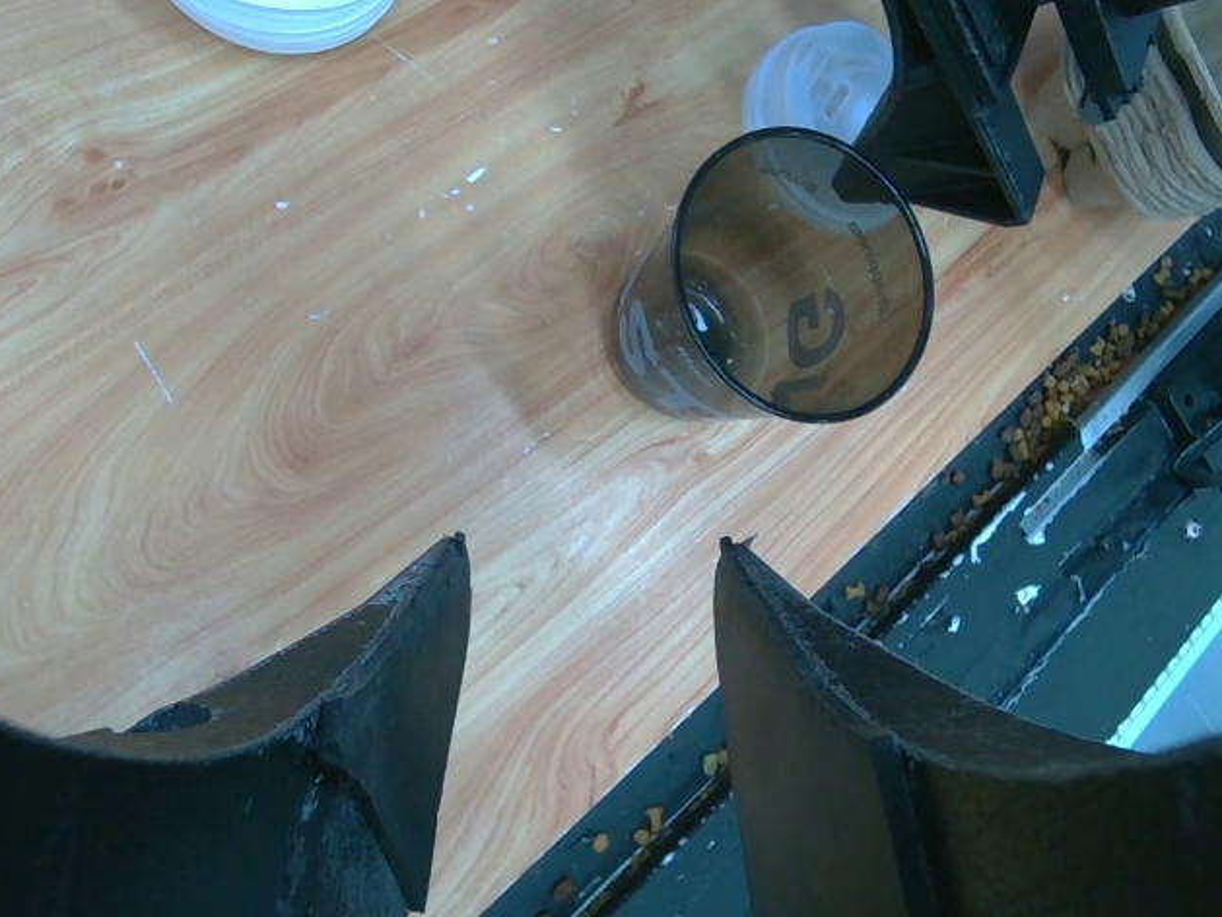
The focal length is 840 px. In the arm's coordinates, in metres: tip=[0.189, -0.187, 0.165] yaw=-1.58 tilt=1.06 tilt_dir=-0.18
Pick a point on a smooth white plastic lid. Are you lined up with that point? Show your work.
Smooth white plastic lid: at (290, 32)
Spot straight below the gripper: (457, 567)
Gap right in the picture ≈ -0.066 m
Gap up in the picture ≈ 0.173 m
Picture right, in the arm's axes = (cos(yaw), sin(yaw)) = (cos(-1.58), sin(-1.58)) = (-0.009, -1.000)
Picture up, in the arm's axes = (-sin(yaw), cos(yaw)) = (1.000, -0.009)
Move = gap right × picture right + gap up × picture up = -0.066 × (-0.009, -1.000) + 0.173 × (1.000, -0.009) = (0.174, 0.064) m
Goal = tip + move = (0.189, -0.187) + (0.174, 0.064) = (0.363, -0.123) m
Distance to move = √(0.174² + 0.064²) = 0.185 m
Lined up (within 0.02 m)? 0.185 ≥ 0.02, so no
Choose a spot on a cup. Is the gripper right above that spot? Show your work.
Cup: at (776, 300)
Spot straight below the gripper: (457, 567)
Gap right in the picture ≈ 0.113 m
Gap up in the picture ≈ 0.103 m
Picture right, in the arm's axes = (cos(yaw), sin(yaw)) = (cos(-1.58), sin(-1.58)) = (-0.009, -1.000)
Picture up, in the arm's axes = (-sin(yaw), cos(yaw)) = (1.000, -0.009)
Move = gap right × picture right + gap up × picture up = 0.113 × (-0.009, -1.000) + 0.103 × (1.000, -0.009) = (0.102, -0.114) m
Goal = tip + move = (0.189, -0.187) + (0.102, -0.114) = (0.291, -0.301) m
Distance to move = √(0.102² + (-0.114)²) = 0.153 m
Lined up (within 0.02 m)? 0.153 ≥ 0.02, so no
